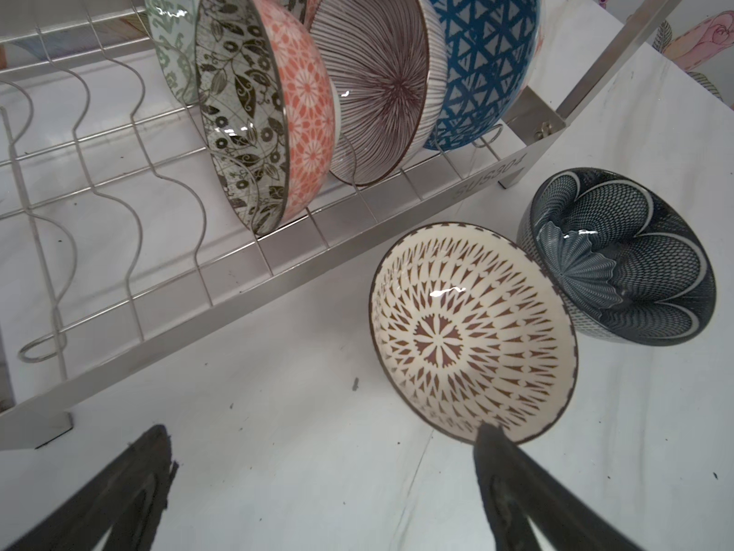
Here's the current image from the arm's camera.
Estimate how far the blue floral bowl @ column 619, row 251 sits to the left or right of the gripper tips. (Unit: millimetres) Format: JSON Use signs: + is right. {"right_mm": 221}
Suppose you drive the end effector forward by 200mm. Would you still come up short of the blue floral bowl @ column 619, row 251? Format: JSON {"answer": false}
